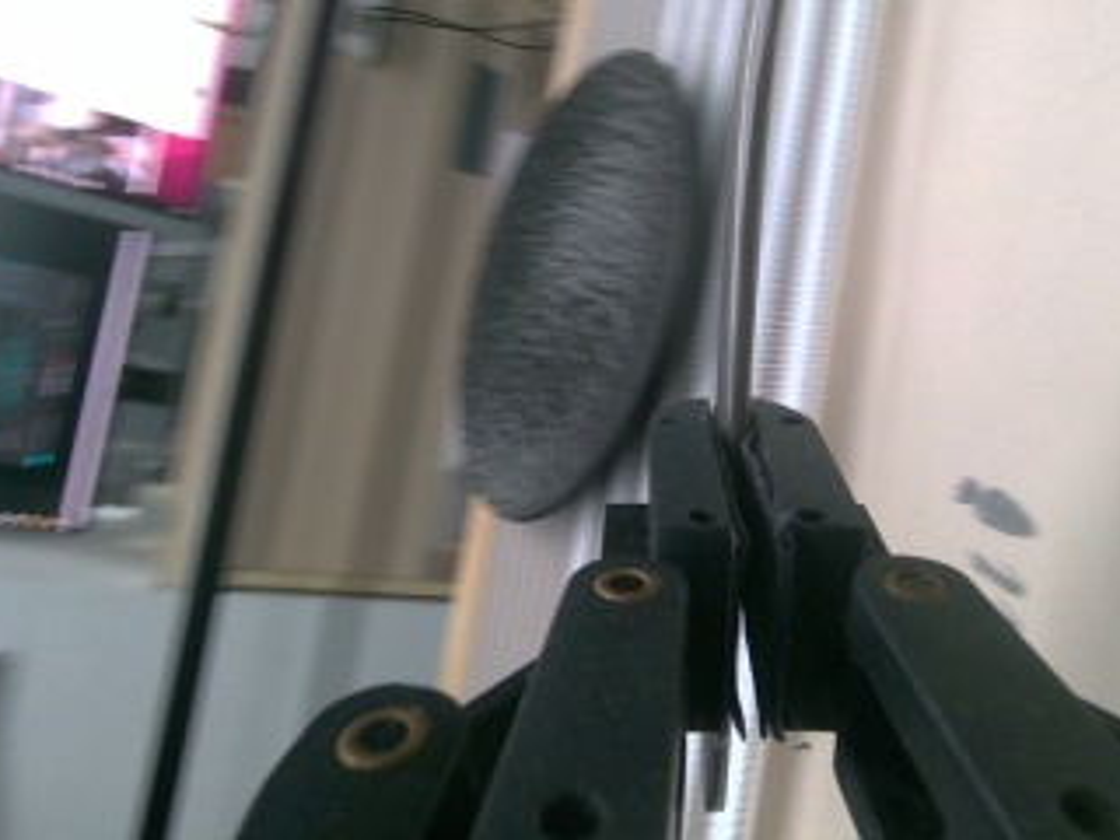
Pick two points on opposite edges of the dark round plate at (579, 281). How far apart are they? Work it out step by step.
Physical size ~ 19.6 cm
Edge pixels: (505, 517), (657, 62)
Apparent size = sqrt((657 - 505)**2 + (517 - 62)**2) = 480 px
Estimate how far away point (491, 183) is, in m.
1.477
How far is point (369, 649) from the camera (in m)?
1.337
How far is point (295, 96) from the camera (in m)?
1.006
